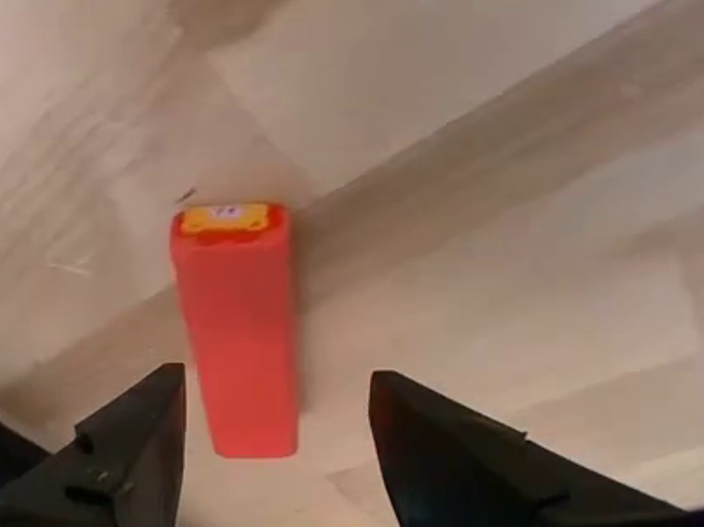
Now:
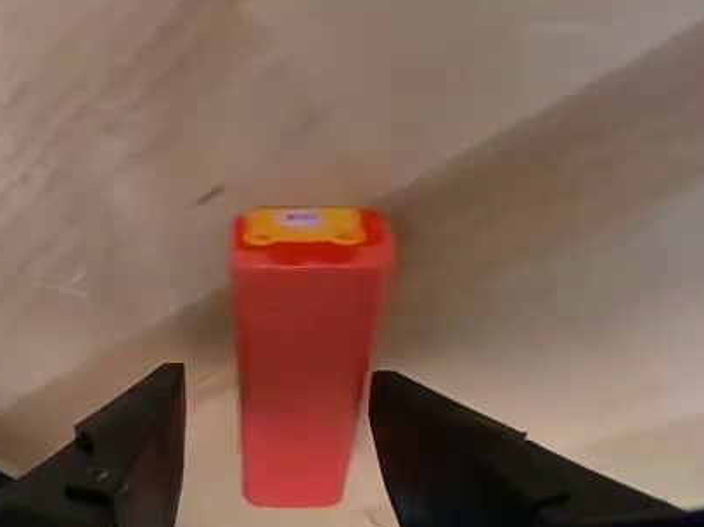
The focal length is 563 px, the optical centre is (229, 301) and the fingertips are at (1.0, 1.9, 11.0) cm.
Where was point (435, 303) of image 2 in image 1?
[355, 284]
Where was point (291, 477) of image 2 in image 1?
[250, 431]
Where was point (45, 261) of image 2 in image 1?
[60, 246]
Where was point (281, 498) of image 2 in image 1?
[244, 450]
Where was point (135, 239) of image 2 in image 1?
[130, 229]
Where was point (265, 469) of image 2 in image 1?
[227, 424]
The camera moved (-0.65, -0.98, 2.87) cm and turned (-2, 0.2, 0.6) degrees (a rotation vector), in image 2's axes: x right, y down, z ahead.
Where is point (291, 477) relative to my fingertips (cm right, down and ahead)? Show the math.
Match in image 1: (250, 431)
Lens distortion: small
Without the rotation = (250, 431) rotated by (2, -0.2, -0.6) degrees = (249, 410)
Disparity in y = 410 - 477 = -67 px
Pixels from centre = 410 - 301 = 109 px
Depth = (focal length * move down - pixels from centre * move ahead) / disparity = (563 * (-0.98) - 109 * 2.87) / (-67) = (-551.74 - 312.83) / (-67) = -864.57 / (-67) = 12.9 cm
Right of the camera = (x - centre x) * depth / focal length = (291 - 229) * 12.9 / 563 = 1.4 cm
Down from the camera = (y - centre y) * depth / focal length = (477 - 301) * 12.9 / 563 = 4.0 cm
From the fingertips = (right, down, depth) - fingertips = (1.4, 4.0, 12.9) - (1.0, 1.9, 11.0) = (0.4, 2.1, 1.9) cm
Would the fingertips close on that exact spot? no
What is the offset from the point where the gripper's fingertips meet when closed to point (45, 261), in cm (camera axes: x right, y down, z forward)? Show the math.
Match in image 1: (60, 246)
Lens distortion: small
Without the rotation = (60, 246) rotated by (2, -0.2, -0.6) degrees = (57, 228)
Disparity in y = 228 - 261 = -33 px
Pixels from centre = 228 - 301 = -73 px
Depth = (focal length * move down - pixels from centre * move ahead) / disparity = (563 * (-0.98) - (-73) * 2.87) / (-33) = (-551.74 - (-209.51)) / (-33) = -342.23 / (-33) = 10.4 cm
Right of the camera = (x - centre x) * depth / focal length = (45 - 229) * 10.4 / 563 = -3.4 cm
Down from the camera = (y - centre y) * depth / focal length = (261 - 301) * 10.4 / 563 = -0.7 cm
From the fingertips = (right, down, depth) - fingertips = (-3.4, -0.7, 10.4) - (1.0, 1.9, 11.0) = (-4.4, -2.6, -0.6) cm
Would the fingertips close on that exact spot? no
